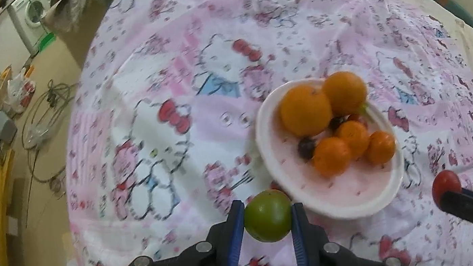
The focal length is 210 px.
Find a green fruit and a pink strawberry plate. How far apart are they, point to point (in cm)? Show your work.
Green fruit: pixel (267, 215), depth ≈ 11.1 cm
Pink strawberry plate: pixel (359, 192), depth ≈ 22.9 cm
Difference across the image ≈ 11.1 cm
Depth difference = 22.9 - 11.1 = 11.8 cm
Straight-line distance = sqrt(difference across the image^2 + depth difference^2) = sqrt(11.1^2 + 11.8^2) = 16.2 cm
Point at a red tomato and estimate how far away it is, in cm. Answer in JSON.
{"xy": [442, 186], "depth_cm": 12.4}
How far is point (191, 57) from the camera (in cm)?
25.8
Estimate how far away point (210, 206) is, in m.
0.193
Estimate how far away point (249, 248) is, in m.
0.190
